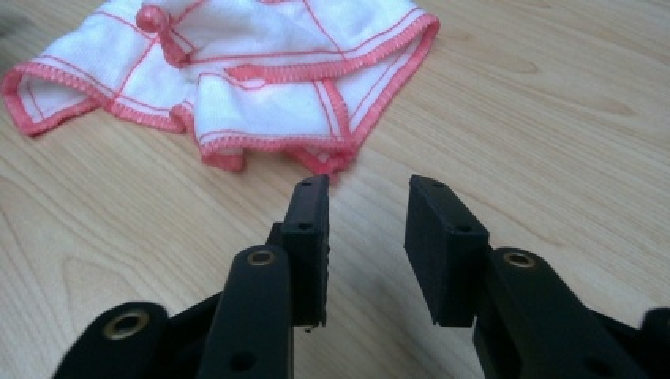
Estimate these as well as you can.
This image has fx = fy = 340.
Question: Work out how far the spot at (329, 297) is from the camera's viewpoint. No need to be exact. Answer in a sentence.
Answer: Relative to the camera, the spot at (329, 297) sits at a depth of 13 cm.

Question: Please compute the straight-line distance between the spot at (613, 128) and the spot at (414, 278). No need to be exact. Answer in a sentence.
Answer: The real-world distance between the spot at (613, 128) and the spot at (414, 278) is approximately 13 cm.

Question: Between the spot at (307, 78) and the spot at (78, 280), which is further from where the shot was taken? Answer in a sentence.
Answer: Out of the spot at (78, 280) and the spot at (307, 78), the one further from the camera is the spot at (307, 78).

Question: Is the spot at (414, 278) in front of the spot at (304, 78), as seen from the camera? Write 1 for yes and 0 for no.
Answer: 1

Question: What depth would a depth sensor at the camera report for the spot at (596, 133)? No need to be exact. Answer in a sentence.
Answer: The range from the camera to the spot at (596, 133) is 17 cm.

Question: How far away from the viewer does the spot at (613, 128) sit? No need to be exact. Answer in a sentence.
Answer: Relative to the camera, the spot at (613, 128) sits at a depth of 17 cm.

